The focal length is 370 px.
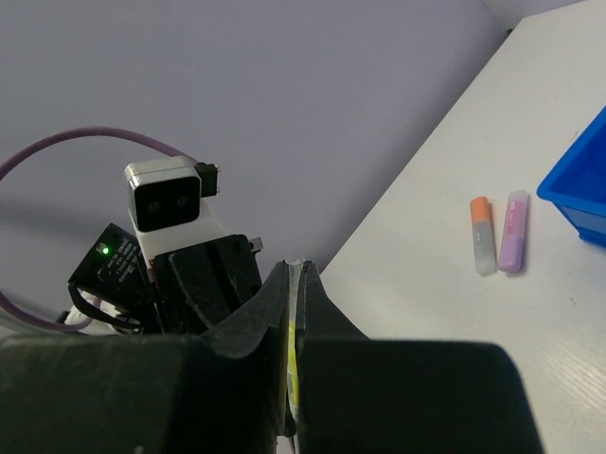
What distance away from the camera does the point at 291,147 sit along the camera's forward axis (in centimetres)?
72.3

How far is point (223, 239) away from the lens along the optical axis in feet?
0.803

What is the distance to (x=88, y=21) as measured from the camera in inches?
22.42

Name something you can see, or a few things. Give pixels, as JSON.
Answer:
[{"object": "cap", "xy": [293, 333]}]

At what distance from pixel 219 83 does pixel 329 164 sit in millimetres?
256

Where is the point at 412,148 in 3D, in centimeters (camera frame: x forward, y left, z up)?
(79.6, -21.6, 16.4)

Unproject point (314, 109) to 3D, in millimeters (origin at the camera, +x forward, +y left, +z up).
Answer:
(716, -7, 222)

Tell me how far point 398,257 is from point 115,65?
55.3cm

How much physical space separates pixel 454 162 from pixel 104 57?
0.597 m

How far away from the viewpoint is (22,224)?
23.90 inches

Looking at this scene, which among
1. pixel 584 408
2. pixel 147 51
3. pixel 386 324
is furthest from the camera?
pixel 147 51

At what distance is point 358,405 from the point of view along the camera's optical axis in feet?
0.099

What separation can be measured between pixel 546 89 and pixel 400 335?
0.427m

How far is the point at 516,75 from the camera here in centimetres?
63.2

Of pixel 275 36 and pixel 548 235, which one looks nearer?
pixel 548 235

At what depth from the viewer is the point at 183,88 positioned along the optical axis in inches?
25.09

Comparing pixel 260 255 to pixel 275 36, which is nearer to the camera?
pixel 275 36

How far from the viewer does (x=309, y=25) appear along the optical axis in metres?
0.672
